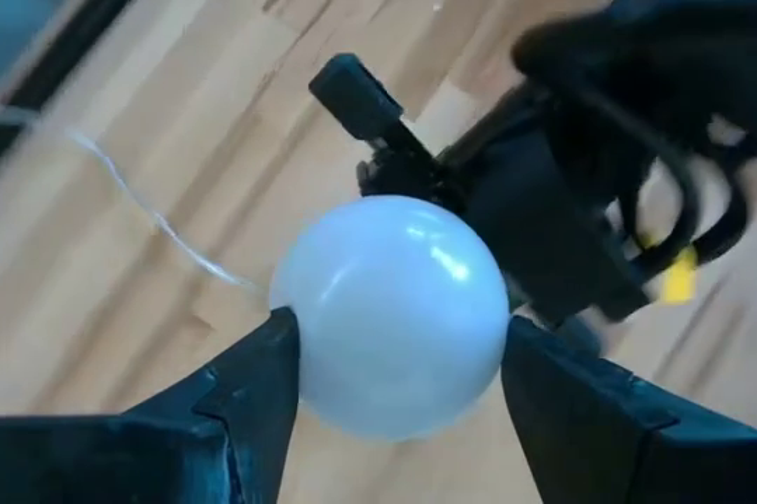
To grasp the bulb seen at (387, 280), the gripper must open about 4.6 cm.
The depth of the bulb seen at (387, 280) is 9.5 cm.
